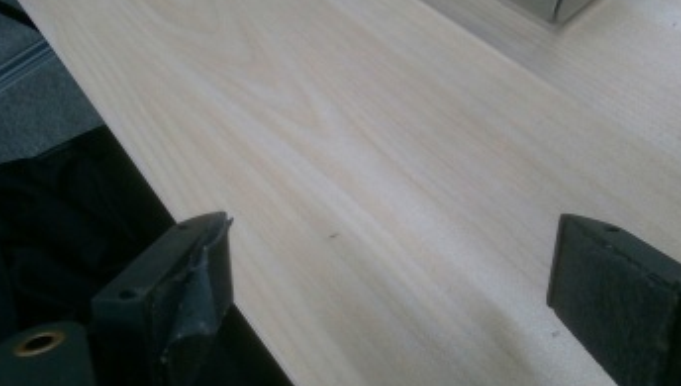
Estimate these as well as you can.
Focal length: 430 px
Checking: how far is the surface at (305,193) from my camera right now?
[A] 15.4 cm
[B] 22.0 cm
[A]
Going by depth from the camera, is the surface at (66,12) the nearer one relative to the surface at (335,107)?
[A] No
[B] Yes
[A]
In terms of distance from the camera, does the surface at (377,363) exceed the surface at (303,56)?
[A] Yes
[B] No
[B]
